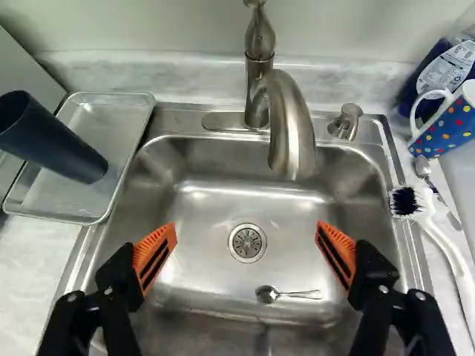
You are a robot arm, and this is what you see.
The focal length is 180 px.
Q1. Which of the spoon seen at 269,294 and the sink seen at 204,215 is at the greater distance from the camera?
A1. sink

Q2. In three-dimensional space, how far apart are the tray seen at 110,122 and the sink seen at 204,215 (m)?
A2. 0.345

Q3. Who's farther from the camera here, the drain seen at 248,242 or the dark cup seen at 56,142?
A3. drain

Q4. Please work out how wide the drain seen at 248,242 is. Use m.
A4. 0.114

